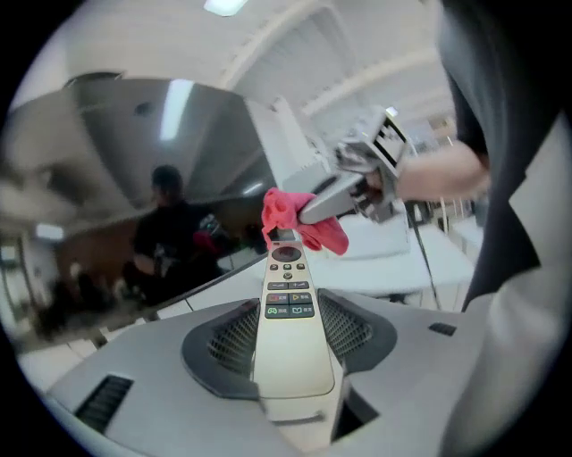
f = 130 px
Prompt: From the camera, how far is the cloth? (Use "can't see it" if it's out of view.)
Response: 18.0 cm

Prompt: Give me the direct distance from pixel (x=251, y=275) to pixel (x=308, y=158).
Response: 169.3 cm

